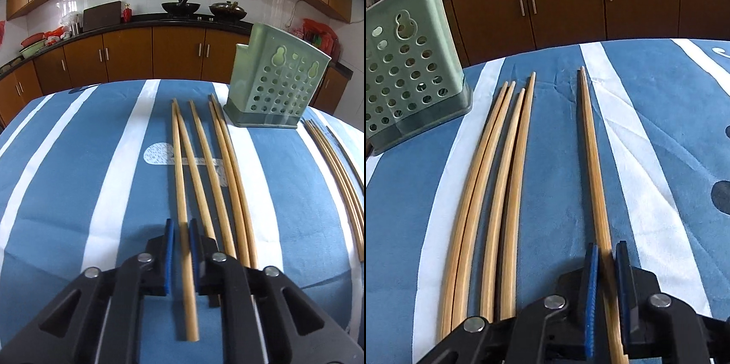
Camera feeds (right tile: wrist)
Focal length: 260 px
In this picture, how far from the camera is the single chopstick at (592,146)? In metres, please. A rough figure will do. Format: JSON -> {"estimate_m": 0.18}
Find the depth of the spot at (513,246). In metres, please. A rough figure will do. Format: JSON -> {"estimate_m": 0.14}
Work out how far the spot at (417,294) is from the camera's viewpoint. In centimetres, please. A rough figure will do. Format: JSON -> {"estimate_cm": 14}
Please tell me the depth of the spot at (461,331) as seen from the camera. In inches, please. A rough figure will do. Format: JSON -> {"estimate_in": 3}
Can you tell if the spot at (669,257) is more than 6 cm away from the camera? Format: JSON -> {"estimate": true}
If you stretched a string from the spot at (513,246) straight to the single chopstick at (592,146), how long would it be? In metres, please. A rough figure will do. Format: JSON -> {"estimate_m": 0.09}
